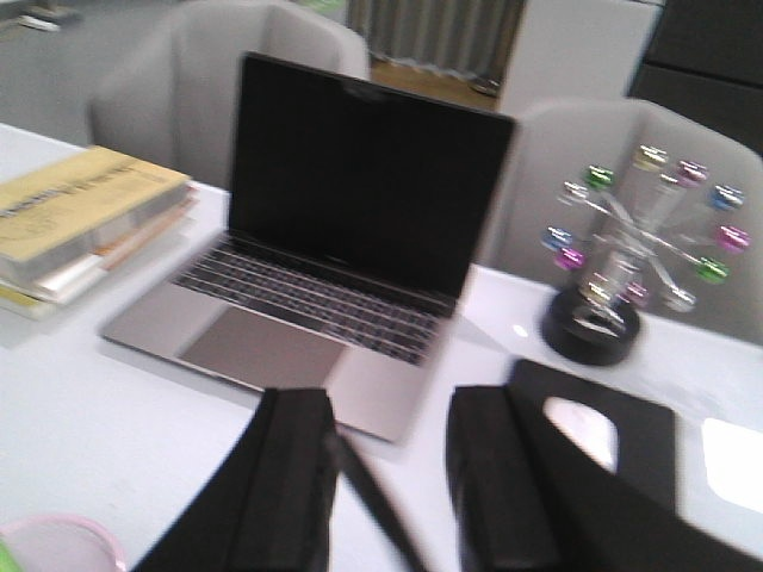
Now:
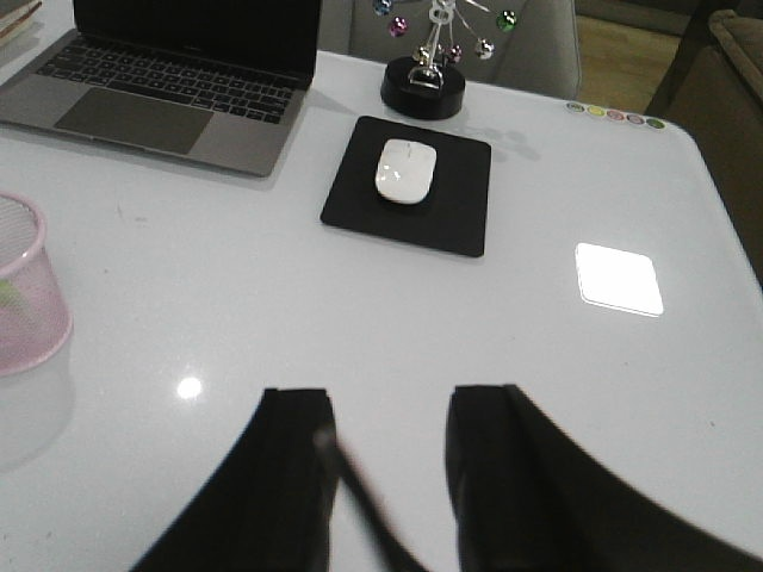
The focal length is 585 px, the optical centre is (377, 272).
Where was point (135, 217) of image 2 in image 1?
hidden
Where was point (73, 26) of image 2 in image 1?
[224, 228]
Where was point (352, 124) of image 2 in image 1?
[503, 367]
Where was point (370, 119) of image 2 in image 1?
[524, 363]
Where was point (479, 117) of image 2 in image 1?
[658, 365]
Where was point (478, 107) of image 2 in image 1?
[656, 351]
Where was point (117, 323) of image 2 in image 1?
out of view
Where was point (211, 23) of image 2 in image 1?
[359, 239]
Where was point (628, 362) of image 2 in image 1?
out of view
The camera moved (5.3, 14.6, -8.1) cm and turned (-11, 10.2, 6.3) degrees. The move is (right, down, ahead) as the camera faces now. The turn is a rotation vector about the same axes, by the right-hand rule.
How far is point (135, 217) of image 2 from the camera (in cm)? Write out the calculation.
Same point in image 1: hidden, so can't triangulate
Depth by eye ~ 53.4 cm
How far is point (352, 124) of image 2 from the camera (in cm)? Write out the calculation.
Same point in image 1: (503, 367)
Lens distortion: small
Corrected for the turn = (503, 367) rotated by (11, -10.2, -6.3) degrees = (399, 245)
Parallax in y = 245 - 124 = 121 px
Pixels from centre = 245 - 272 = -27 px
Depth = (focal length * move down - pixels from centre * move ahead) / parallax = (585 * 14.6 - (-27) * (-8.1)) / 121 = (8541 - 218.7) / 121 = 8322.3 / 121 = 68.8 cm
